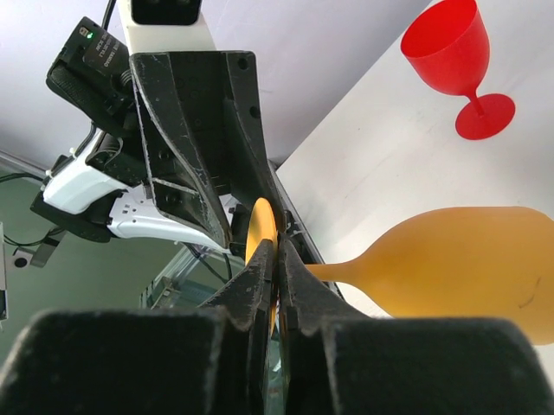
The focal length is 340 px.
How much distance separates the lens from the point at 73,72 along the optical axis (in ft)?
0.816

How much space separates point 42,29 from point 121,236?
369 millimetres

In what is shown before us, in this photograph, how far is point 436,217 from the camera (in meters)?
0.190

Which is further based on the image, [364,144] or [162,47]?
[364,144]

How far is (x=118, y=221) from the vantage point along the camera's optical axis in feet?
1.704

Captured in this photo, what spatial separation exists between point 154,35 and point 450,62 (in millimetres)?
308

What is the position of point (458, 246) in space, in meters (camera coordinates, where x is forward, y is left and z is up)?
(0.173, -0.092, -0.020)

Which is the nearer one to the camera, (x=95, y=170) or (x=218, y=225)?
(x=218, y=225)

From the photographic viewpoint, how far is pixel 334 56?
72.9cm

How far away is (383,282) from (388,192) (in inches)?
14.79

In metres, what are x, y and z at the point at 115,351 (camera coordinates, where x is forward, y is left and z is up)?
(0.032, 0.016, -0.014)

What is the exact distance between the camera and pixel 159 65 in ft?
0.635

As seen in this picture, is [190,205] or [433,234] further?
[190,205]

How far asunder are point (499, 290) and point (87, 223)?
537 millimetres

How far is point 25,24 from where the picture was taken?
54.5 centimetres

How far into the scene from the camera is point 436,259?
17.2 centimetres

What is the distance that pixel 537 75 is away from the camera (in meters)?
0.439
